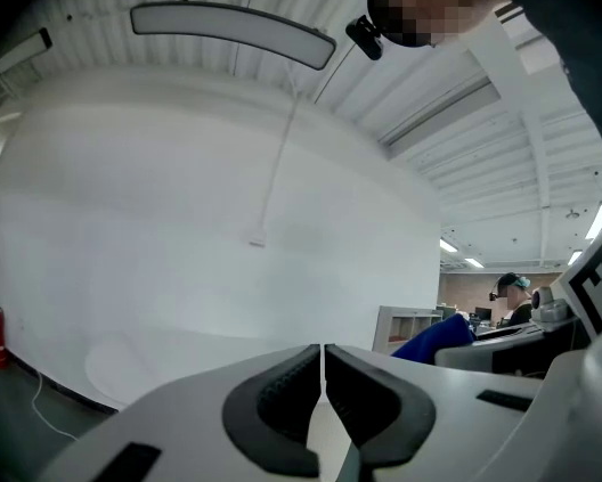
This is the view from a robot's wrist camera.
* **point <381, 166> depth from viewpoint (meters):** 1.303
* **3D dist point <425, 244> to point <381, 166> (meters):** 0.822
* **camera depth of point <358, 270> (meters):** 1.081
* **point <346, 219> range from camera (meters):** 1.098
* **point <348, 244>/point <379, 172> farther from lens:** point <379, 172>
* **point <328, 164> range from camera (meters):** 1.121
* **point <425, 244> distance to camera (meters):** 1.362
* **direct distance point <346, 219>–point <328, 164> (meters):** 0.394
